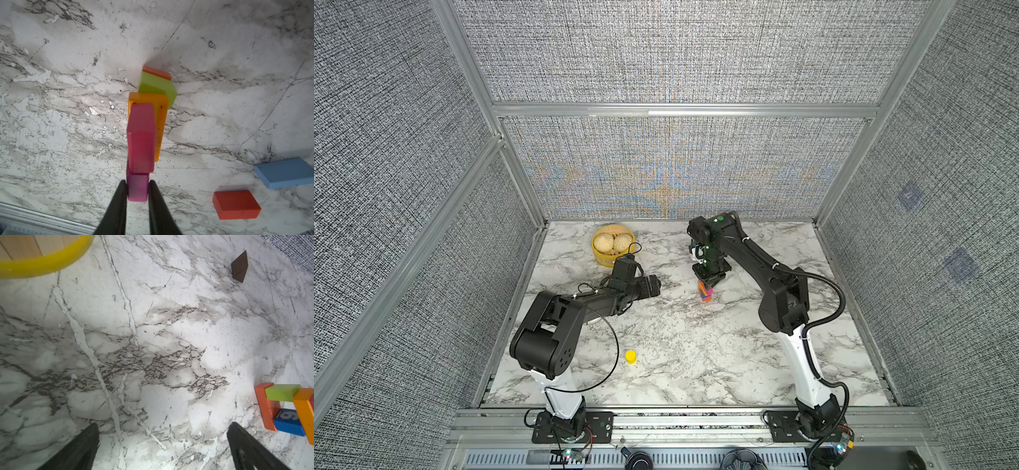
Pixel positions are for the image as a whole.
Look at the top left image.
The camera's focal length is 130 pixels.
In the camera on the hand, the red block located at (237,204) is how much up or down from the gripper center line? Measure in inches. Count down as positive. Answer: 5.5
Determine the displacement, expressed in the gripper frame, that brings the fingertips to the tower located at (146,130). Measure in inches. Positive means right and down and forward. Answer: [0.2, -2.0, -0.2]
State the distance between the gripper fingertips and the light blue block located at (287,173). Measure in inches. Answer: 8.9
